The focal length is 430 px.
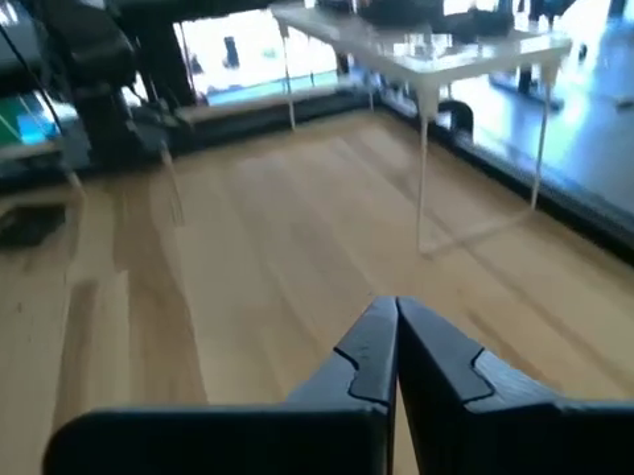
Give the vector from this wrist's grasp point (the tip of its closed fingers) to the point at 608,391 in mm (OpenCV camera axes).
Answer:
(148, 72, 125)

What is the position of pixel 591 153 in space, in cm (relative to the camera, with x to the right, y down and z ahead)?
(149.3, -45.8, 218.0)

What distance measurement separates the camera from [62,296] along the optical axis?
1.216 ft

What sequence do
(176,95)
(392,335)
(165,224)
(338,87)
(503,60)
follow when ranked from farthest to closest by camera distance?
(176,95), (338,87), (165,224), (503,60), (392,335)

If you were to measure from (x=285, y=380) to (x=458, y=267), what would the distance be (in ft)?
0.535

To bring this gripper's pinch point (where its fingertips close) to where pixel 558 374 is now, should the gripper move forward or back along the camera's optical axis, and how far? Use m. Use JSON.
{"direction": "forward", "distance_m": 0.139}

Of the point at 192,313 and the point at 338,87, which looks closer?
the point at 192,313

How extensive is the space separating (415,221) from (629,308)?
185 millimetres

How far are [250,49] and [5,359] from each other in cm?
351.7

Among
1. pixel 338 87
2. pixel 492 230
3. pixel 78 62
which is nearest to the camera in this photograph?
pixel 492 230

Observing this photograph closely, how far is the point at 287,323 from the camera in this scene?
312 millimetres

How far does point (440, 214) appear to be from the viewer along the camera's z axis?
0.402 m

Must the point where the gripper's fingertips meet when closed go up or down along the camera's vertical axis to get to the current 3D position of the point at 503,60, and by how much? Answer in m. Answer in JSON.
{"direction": "up", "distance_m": 0.140}

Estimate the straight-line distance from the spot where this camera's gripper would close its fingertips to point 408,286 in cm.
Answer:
22.6

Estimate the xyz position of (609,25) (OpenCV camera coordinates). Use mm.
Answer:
(2615, -1904, 3546)

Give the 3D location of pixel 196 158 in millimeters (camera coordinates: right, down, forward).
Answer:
(-154, -101, 569)

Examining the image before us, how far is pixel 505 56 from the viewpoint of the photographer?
0.918ft

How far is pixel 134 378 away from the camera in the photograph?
0.956ft

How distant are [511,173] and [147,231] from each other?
0.368 meters

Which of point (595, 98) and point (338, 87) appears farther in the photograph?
point (595, 98)

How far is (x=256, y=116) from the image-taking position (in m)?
0.618

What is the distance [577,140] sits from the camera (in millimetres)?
2327

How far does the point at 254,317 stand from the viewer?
0.323 metres

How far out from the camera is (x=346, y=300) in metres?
0.324

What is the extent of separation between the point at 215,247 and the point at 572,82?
11.763 feet

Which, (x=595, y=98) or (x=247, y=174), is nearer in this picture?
(x=247, y=174)

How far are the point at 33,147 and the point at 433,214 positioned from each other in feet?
1.795
